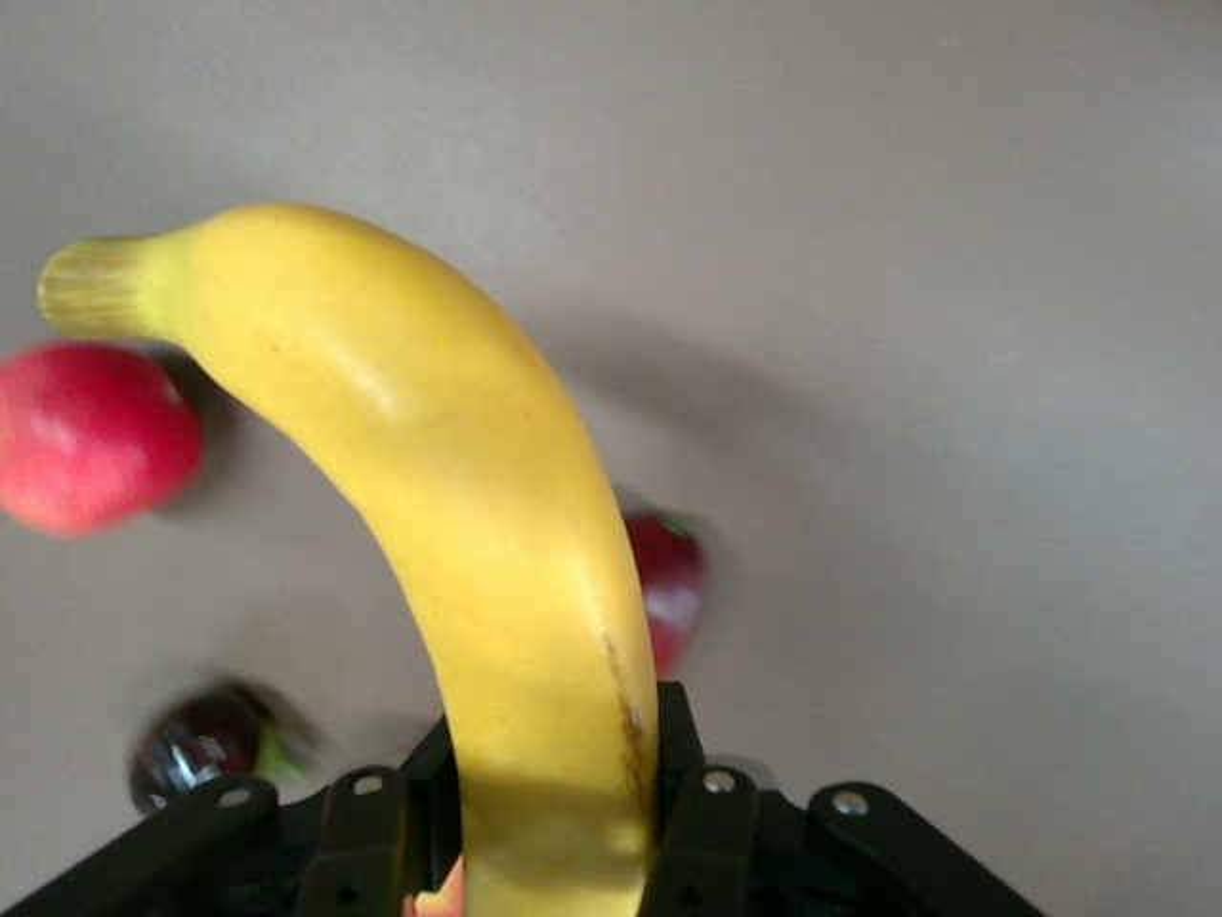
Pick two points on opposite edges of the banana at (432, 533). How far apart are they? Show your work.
True size ≈ 12.0 cm
Edge pixels: (210, 218), (652, 844)
Size in the image = √((652 − 210)² + (844 − 218)²) = 766 px
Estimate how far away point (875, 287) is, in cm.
31.7
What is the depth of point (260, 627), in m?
0.362
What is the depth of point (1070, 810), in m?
0.374
